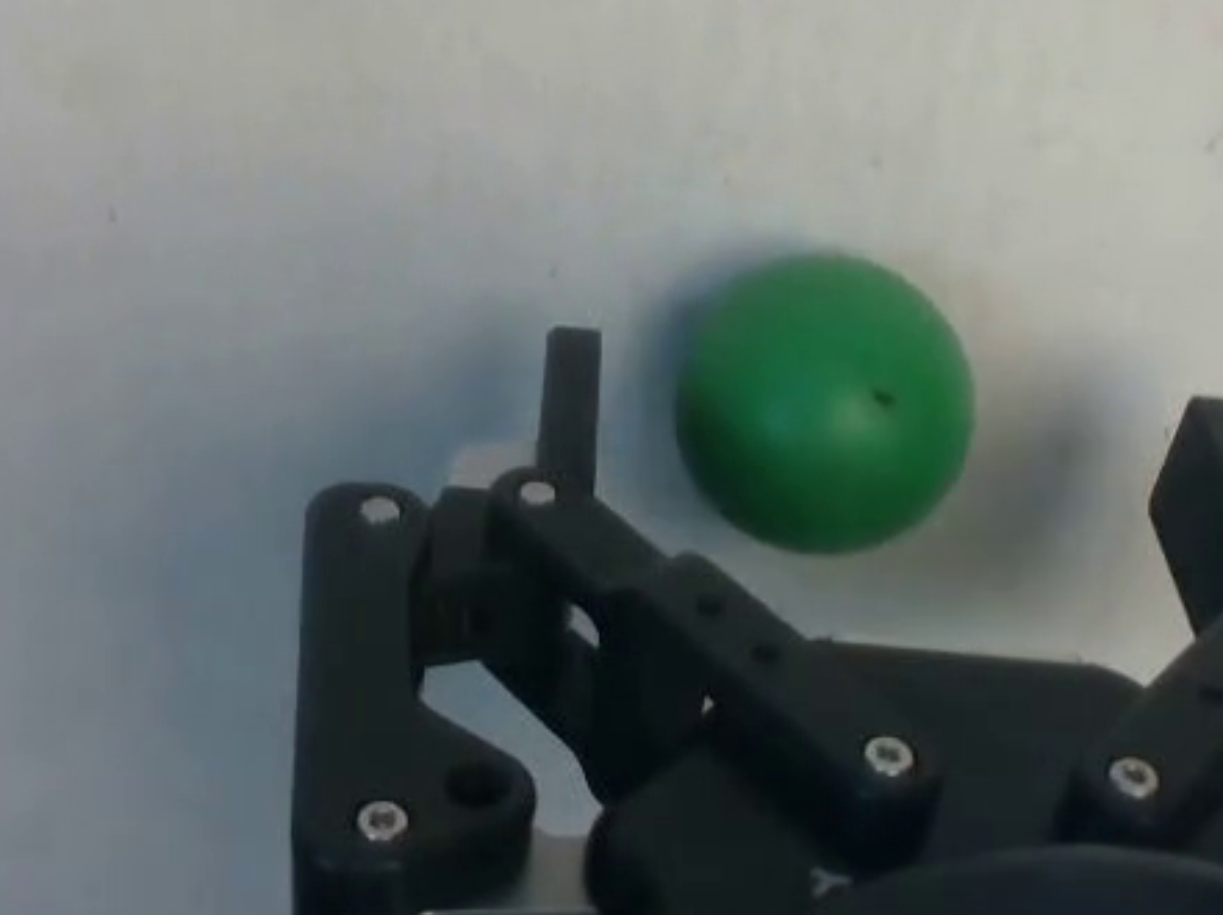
(1) Can I get the width of the small green ball (meters)?
Solution: 0.041 meters.
(2) Give the depth of the small green ball relative to the camera. [meters]
Solution: 0.227 meters.
